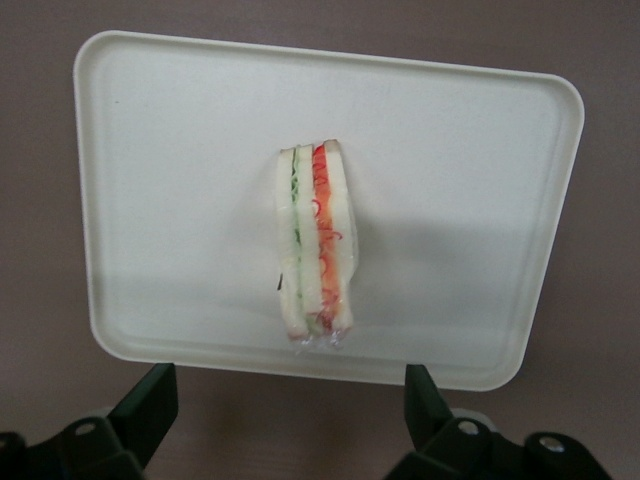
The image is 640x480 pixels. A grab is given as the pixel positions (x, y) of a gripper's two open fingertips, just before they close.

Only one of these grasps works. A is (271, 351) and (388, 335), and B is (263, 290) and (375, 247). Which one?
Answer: B

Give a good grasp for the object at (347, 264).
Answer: [[264, 243], [371, 236]]

